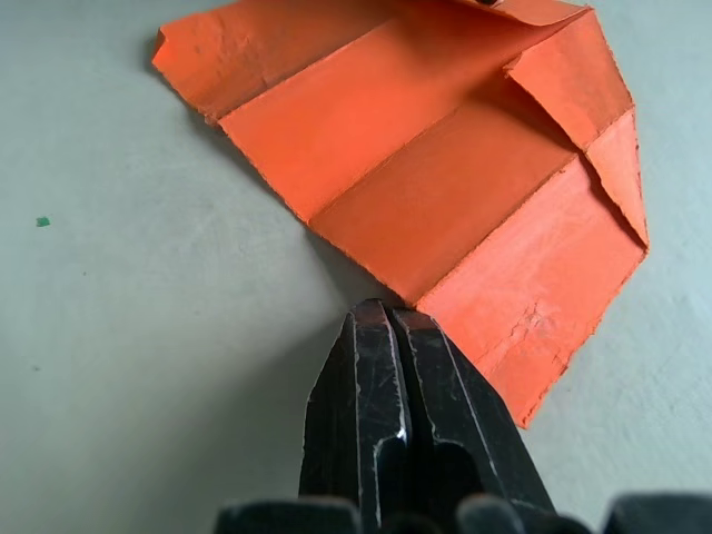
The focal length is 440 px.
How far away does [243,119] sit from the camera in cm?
12.0

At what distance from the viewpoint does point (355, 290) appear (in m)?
0.110

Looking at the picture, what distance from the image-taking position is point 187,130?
0.403 ft

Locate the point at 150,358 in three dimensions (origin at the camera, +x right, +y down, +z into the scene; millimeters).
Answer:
(-45, 21, 94)

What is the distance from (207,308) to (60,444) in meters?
0.038

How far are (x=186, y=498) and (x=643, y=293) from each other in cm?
12.7

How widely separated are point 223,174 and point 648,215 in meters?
0.129

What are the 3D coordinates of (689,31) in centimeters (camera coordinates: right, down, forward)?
(13.4, -9.4, 17.5)

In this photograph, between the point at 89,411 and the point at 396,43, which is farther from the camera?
the point at 396,43

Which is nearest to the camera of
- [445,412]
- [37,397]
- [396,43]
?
[445,412]

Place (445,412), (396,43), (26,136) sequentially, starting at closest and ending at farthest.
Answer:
(445,412) → (26,136) → (396,43)

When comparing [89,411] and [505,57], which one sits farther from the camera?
[505,57]

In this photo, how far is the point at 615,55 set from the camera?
16.1 cm

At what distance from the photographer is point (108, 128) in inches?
4.63

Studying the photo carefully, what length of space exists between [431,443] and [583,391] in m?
0.067

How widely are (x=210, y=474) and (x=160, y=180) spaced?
0.240 ft

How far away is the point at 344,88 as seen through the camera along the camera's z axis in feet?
0.424

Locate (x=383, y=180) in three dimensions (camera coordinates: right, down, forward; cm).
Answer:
(0.7, -2.3, 11.9)

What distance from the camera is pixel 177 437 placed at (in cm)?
8.8

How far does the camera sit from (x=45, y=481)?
8.3cm

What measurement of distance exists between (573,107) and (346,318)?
9.8 centimetres

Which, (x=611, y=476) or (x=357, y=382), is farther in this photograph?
(x=611, y=476)

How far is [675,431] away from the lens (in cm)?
10.7
